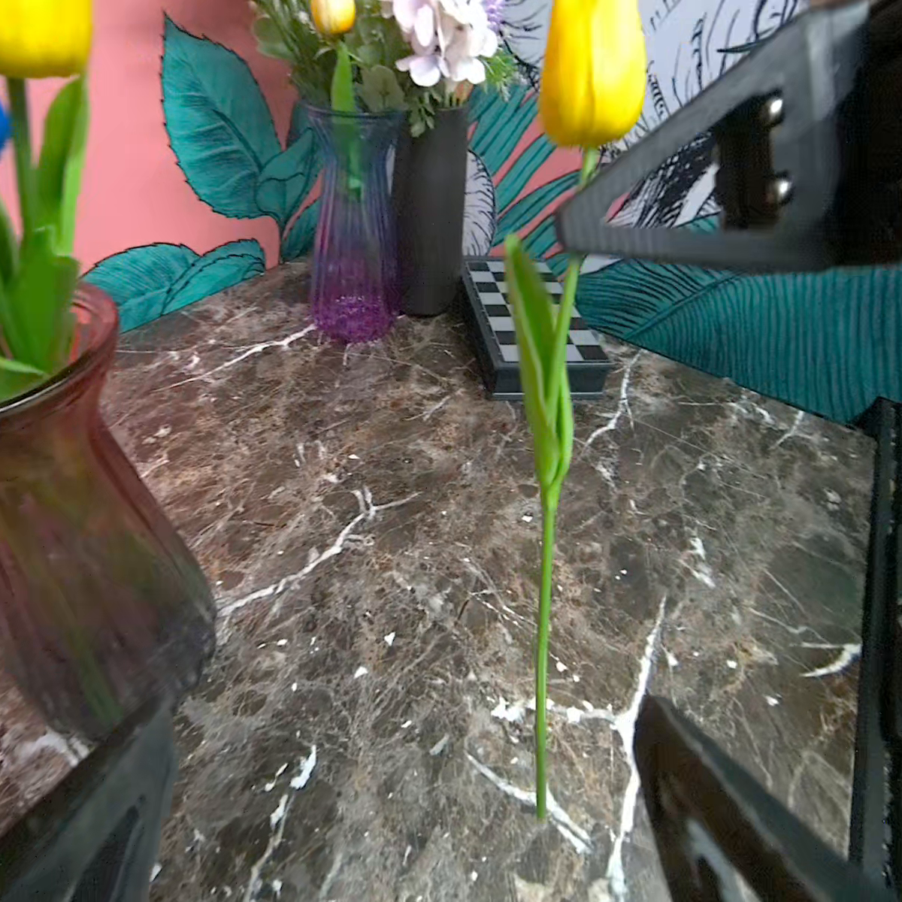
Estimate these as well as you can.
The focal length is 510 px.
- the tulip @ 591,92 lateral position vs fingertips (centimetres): right by 5.8
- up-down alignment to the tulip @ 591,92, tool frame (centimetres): up by 10.6
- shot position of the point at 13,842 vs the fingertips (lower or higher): lower
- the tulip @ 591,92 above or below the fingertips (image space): above
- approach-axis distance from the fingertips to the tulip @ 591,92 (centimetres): 11.9
